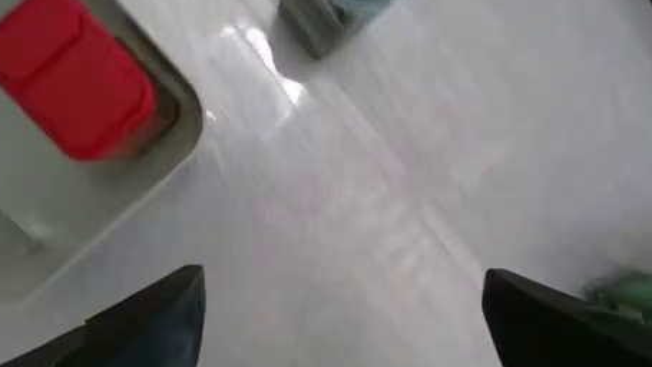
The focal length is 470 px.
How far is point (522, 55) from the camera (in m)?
0.311
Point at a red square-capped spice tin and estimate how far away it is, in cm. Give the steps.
Pixel: (50, 55)
Edge pixels: (32, 120), (114, 42)
Size in the image = sqrt((114 - 32)**2 + (120 - 42)**2) = 113 px
Real size ~ 4.6 cm
Distance from the camera = focal length * real size / size in the image = 470 * 4.6 / 113 = 19.1 cm
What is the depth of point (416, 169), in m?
0.308
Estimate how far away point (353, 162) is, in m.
0.301
